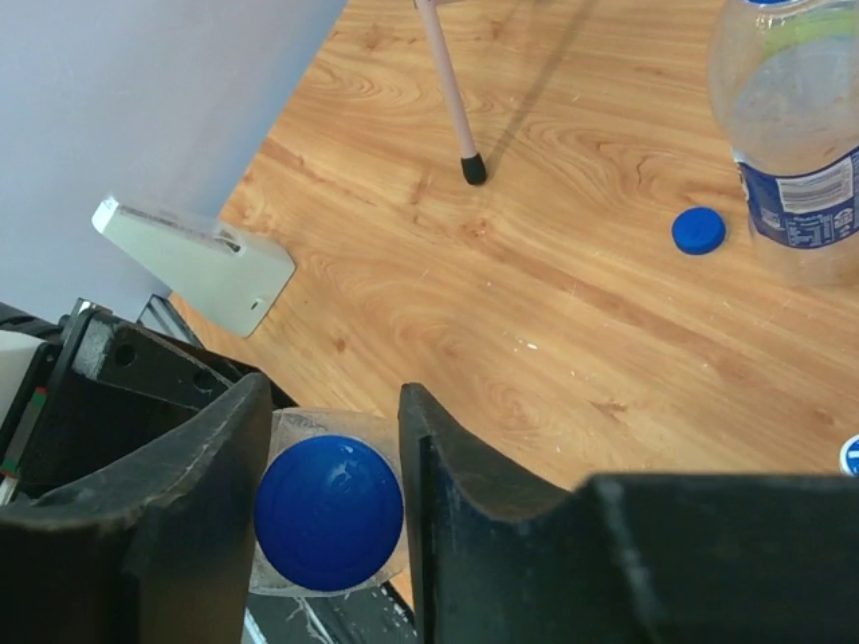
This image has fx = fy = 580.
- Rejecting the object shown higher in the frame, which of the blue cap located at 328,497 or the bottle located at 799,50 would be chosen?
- The blue cap.
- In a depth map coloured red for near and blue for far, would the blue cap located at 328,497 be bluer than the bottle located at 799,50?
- No.
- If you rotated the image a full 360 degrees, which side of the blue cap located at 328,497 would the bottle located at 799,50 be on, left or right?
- Right.
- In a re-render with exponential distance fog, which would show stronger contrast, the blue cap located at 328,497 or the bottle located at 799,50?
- The blue cap.
